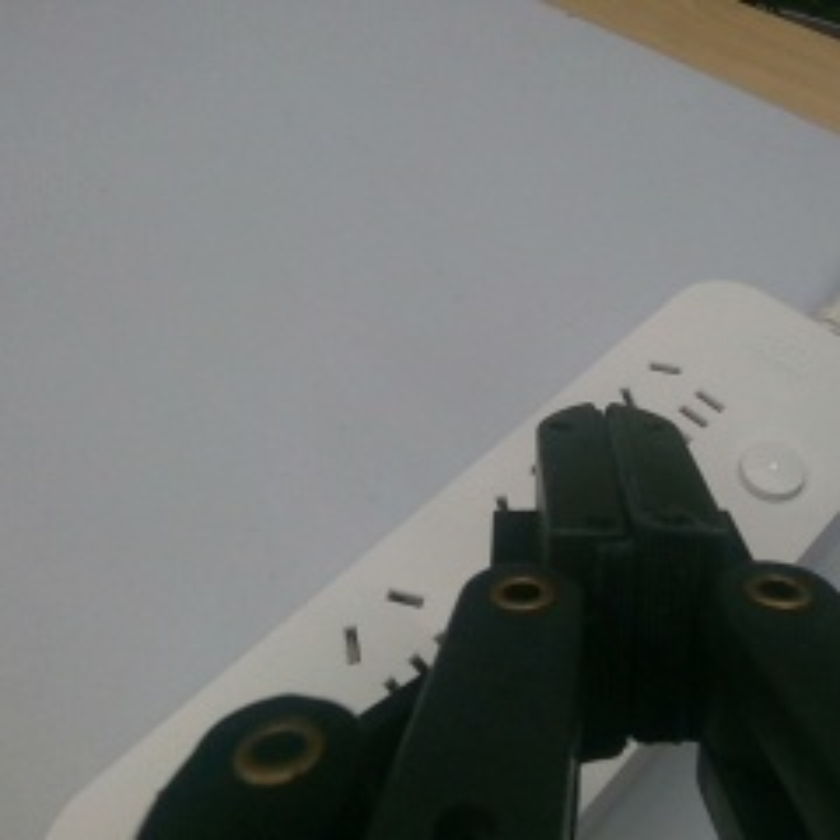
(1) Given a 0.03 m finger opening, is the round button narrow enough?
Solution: yes
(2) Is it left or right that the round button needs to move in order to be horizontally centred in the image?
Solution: left
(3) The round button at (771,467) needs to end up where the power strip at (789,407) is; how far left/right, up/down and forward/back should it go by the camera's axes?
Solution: right 0.008 m; up 0.013 m; forward 0.011 m
